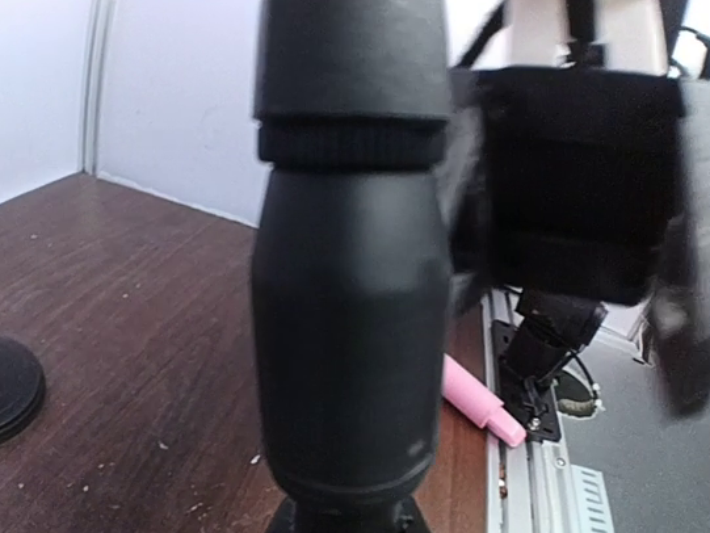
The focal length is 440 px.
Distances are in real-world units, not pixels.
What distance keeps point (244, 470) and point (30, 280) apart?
1.050 ft

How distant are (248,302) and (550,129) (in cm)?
40.3

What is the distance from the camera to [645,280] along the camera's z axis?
0.108m

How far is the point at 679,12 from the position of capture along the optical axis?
0.406ft

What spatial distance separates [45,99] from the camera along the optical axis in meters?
0.560

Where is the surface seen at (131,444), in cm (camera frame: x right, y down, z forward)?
(-16.0, 12.6, 27.2)

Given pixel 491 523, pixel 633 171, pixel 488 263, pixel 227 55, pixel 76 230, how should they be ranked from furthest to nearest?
pixel 227 55 > pixel 76 230 > pixel 491 523 > pixel 488 263 > pixel 633 171

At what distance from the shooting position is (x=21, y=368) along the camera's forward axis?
27.4 cm

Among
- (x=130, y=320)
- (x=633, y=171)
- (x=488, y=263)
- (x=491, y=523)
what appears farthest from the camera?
(x=130, y=320)

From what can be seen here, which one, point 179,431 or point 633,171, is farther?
point 179,431

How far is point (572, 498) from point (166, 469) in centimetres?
33.8

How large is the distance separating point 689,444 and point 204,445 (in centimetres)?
56.4

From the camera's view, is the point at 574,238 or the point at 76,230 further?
the point at 76,230

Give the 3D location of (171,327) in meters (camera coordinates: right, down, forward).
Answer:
(-0.176, 0.057, 0.396)

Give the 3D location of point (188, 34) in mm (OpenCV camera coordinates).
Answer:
(-260, -371, 604)

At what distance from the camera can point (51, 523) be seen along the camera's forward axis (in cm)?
19.6

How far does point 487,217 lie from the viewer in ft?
0.397

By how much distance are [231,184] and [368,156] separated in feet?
2.263

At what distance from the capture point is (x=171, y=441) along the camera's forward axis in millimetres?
286

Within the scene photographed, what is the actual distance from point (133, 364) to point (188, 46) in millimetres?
518

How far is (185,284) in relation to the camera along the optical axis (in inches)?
18.28

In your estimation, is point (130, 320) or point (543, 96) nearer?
point (543, 96)

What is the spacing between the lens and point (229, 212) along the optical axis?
2.333 feet
